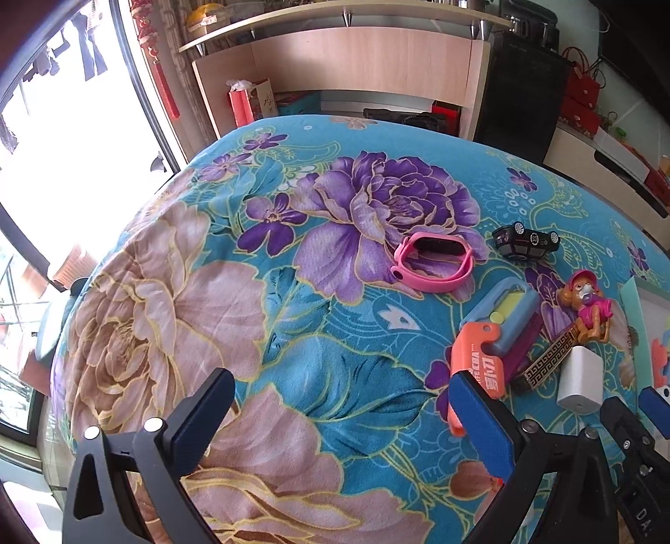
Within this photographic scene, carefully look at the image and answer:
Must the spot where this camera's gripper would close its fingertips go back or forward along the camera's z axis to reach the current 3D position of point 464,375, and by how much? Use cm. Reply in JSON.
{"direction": "back", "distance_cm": 3.2}

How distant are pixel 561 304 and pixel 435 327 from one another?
138 mm

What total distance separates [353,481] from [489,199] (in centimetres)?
28.7

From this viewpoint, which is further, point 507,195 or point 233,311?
point 507,195

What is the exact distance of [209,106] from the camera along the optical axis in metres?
0.911

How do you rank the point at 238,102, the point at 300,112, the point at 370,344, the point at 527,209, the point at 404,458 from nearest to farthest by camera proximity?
the point at 404,458 < the point at 370,344 < the point at 527,209 < the point at 238,102 < the point at 300,112

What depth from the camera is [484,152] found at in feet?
0.914

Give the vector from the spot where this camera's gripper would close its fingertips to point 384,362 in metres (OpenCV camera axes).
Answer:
(0.029, 0.009, 0.029)

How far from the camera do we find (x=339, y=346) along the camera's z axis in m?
0.167

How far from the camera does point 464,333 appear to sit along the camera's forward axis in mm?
144

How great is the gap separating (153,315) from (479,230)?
0.308m

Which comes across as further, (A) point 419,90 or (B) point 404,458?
(A) point 419,90

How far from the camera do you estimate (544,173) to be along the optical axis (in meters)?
0.257

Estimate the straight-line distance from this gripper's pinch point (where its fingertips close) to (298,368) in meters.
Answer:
0.042

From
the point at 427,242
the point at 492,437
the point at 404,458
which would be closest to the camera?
the point at 492,437

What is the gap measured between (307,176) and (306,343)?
19.1cm

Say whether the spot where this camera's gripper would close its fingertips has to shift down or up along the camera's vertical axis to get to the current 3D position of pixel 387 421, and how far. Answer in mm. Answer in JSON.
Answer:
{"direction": "down", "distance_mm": 41}

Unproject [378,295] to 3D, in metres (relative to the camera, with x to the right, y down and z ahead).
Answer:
(0.028, 0.000, 0.186)

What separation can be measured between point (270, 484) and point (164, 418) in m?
0.094

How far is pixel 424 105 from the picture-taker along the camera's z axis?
1142 millimetres

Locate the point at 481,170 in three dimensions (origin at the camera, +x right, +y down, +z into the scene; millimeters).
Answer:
(178, -157, 259)

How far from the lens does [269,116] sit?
106.0 cm

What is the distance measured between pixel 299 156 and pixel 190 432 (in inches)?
12.40

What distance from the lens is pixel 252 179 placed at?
0.269 meters

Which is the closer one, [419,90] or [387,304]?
[387,304]

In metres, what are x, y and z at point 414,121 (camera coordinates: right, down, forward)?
(0.287, -0.668, 0.793)

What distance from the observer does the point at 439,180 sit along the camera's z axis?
0.253m
